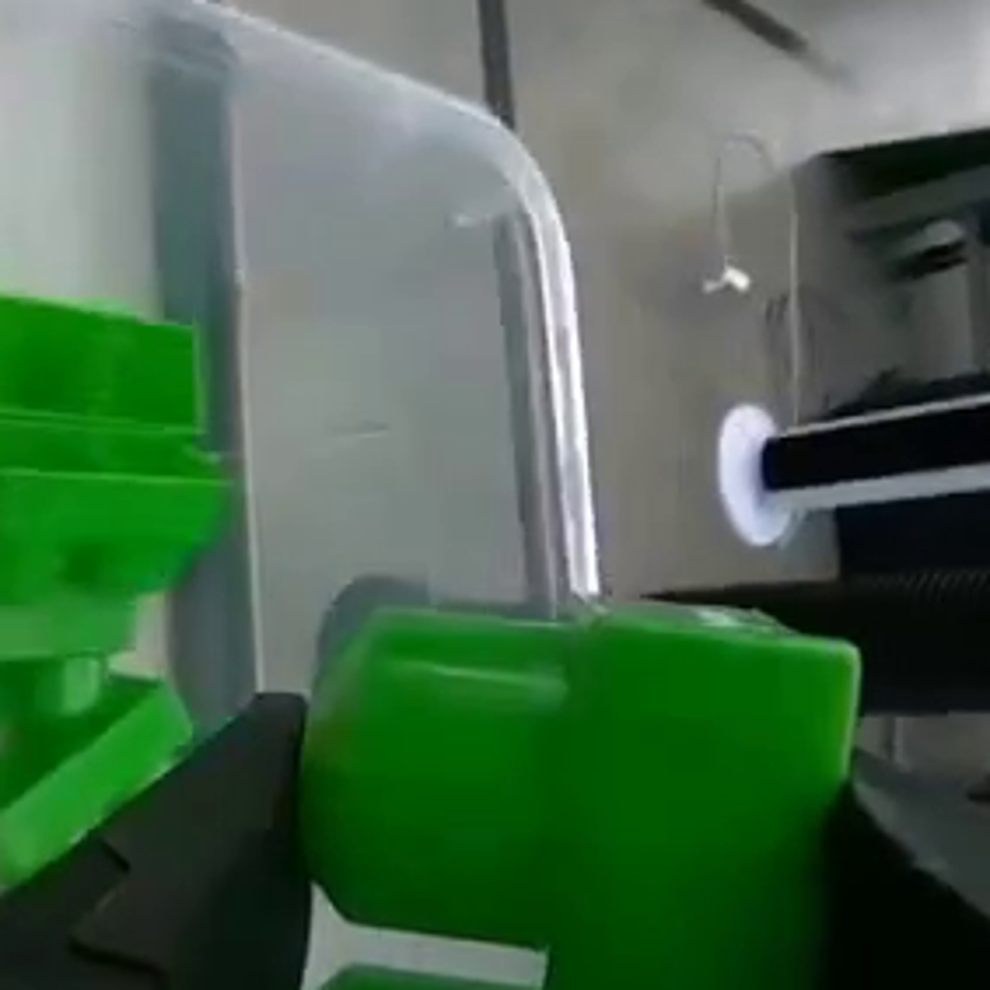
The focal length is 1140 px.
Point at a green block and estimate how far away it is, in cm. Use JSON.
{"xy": [571, 851], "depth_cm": 8.2}
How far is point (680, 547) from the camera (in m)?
2.105
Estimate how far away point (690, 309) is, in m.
2.188
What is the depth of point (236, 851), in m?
0.074
